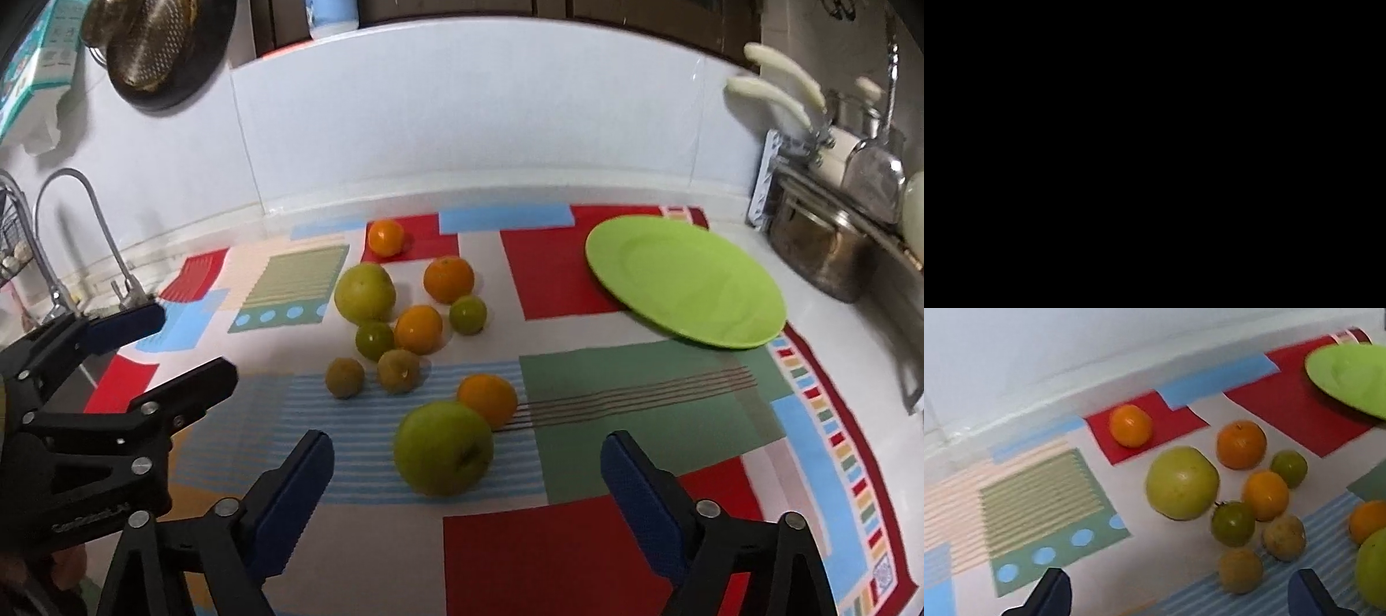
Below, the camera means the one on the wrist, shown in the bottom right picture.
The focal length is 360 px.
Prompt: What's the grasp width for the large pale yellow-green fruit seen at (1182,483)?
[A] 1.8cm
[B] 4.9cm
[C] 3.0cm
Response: [B] 4.9cm

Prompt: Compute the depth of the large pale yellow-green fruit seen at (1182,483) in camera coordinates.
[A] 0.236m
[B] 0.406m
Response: [A] 0.236m

